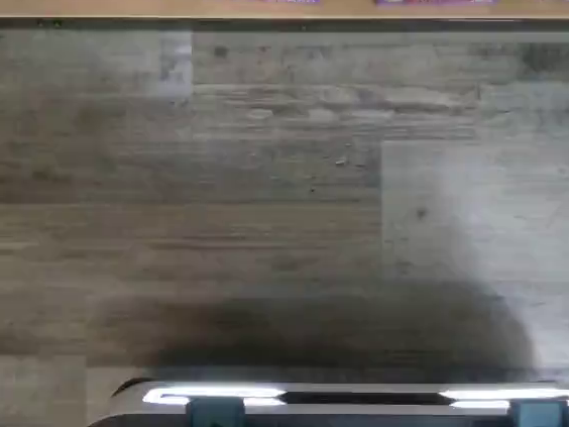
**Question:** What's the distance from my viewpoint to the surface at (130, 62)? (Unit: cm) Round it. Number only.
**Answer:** 80

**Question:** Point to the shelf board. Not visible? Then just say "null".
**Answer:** (353, 7)

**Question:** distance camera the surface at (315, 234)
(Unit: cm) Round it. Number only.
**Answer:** 80

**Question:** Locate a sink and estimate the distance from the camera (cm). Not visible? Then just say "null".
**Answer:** null

